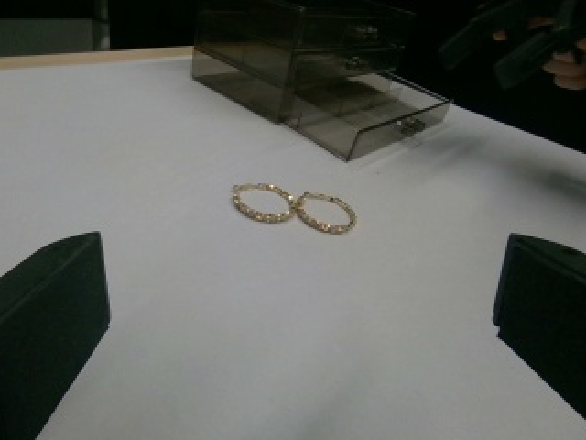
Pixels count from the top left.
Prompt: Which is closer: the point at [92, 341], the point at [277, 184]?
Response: The point at [92, 341]

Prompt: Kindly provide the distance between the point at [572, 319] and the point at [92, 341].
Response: 3.7 inches

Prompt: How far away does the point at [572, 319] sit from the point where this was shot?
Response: 3.0 inches

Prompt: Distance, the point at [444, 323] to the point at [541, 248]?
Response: 6.1 inches

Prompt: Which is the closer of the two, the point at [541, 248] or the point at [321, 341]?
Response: The point at [541, 248]

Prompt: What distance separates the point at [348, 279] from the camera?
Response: 9.3 inches

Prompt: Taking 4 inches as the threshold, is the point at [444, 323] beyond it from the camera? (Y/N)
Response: Y

